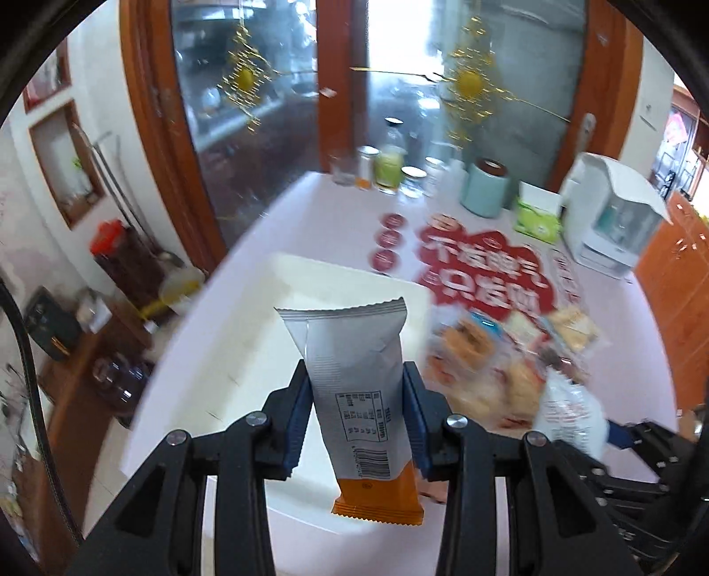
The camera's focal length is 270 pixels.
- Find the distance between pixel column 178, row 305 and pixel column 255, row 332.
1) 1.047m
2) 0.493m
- 1)
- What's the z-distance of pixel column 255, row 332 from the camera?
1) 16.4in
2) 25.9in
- 1)
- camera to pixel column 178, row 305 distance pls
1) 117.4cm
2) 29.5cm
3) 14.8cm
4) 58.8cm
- 1)
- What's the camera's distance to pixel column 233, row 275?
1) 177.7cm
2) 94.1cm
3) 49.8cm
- 3)
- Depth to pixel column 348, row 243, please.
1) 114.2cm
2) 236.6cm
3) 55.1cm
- 3)
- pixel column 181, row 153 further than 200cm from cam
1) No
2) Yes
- 1)
